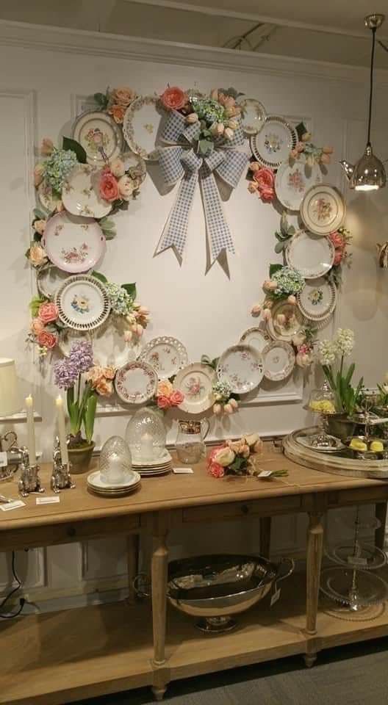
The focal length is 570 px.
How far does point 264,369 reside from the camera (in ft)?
8.84

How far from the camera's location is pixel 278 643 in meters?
2.24

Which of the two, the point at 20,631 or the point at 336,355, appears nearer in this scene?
the point at 20,631

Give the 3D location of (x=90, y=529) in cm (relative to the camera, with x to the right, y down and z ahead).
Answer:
(-35, 60, 194)

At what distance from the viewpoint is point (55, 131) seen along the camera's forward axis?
230cm

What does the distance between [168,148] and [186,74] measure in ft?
1.08

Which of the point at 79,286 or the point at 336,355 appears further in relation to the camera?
the point at 336,355

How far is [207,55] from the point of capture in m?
2.45

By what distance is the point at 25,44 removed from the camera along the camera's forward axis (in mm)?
2217

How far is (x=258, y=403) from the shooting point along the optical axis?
273 cm

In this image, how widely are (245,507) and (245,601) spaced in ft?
1.48

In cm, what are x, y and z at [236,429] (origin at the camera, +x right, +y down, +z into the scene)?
(20, 36, 271)

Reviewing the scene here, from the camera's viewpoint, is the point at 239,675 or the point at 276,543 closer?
the point at 239,675

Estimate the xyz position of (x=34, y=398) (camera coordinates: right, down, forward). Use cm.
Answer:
(-66, 19, 239)

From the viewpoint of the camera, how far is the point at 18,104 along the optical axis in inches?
88.5

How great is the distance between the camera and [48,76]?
2266mm

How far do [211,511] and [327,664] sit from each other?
0.87 metres

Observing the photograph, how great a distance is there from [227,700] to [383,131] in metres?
2.57

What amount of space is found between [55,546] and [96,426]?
1.82 ft

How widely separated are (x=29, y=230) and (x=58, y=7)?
0.94 meters

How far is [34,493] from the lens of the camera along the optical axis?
2057 millimetres
